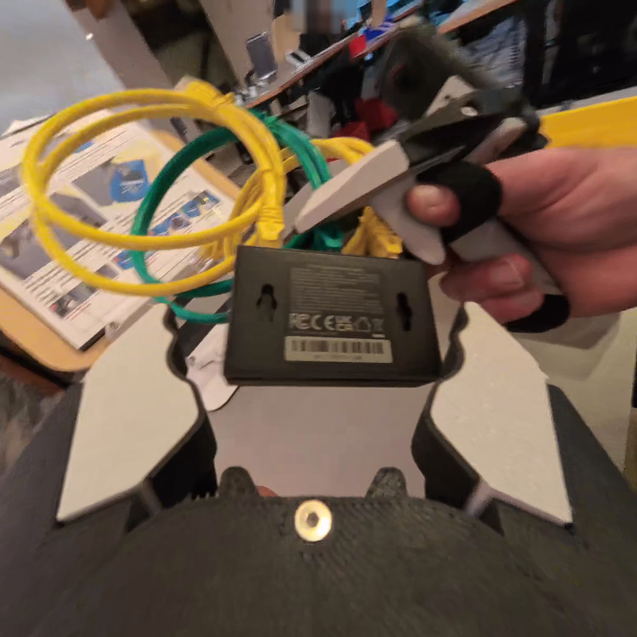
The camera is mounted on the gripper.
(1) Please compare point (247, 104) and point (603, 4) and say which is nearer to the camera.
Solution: Point (603, 4).
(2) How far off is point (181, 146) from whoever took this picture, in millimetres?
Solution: 462 millimetres.
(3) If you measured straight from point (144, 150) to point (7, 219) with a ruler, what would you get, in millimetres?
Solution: 199 millimetres.
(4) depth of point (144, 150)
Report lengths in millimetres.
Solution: 442 millimetres.
